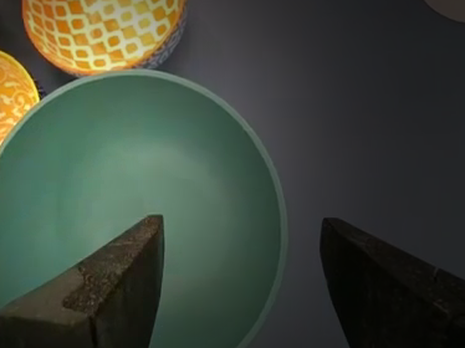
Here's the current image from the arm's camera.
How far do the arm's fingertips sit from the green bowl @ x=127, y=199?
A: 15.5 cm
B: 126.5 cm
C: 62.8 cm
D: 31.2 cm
A
